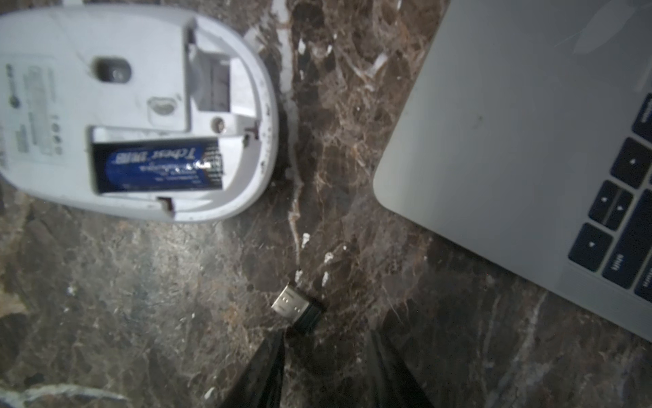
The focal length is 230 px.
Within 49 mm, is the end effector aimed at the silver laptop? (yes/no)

No.

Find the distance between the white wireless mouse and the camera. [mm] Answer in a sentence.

The white wireless mouse sits 66 mm from the camera.

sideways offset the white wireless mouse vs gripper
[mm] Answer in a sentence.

For the fingers to line up with the white wireless mouse, the hand should shift 54 mm to the left.

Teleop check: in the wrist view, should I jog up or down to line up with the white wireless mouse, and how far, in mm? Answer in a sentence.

Seen from the wrist camera, the white wireless mouse sits off the gripper axis vertically, at 81 mm up.

